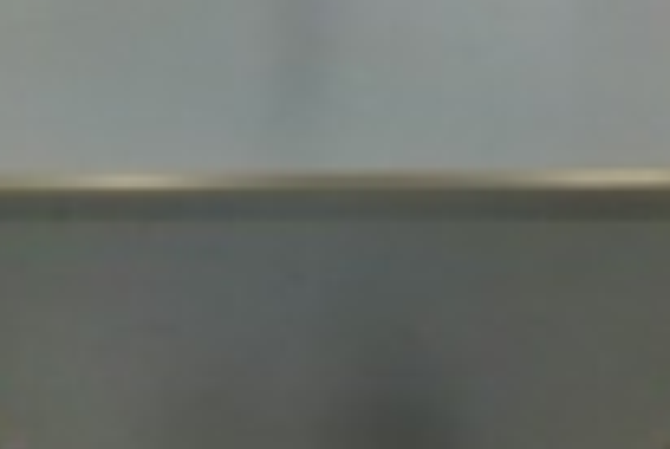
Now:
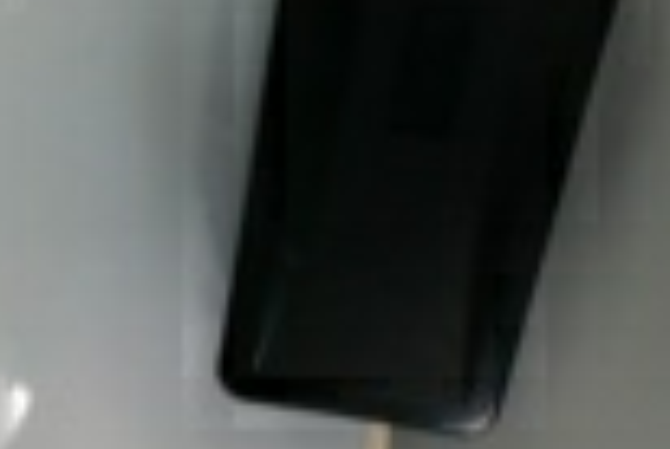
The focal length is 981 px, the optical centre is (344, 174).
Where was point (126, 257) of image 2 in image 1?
out of view
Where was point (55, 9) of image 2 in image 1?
out of view
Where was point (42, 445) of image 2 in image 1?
out of view
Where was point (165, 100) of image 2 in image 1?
out of view
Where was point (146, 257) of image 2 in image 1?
out of view
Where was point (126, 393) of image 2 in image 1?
out of view
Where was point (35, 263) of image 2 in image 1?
out of view
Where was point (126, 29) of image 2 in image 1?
out of view
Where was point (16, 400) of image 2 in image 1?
out of view
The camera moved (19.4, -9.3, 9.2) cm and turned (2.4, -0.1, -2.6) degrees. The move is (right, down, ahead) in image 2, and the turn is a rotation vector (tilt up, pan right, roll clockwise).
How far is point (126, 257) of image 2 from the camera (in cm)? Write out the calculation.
Same point in image 1: out of view, so can't triangulate
Estimated depth ≈ 19.4 cm
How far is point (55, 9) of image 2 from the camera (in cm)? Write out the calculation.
Same point in image 1: out of view, so can't triangulate
Estimated depth ≈ 17.8 cm
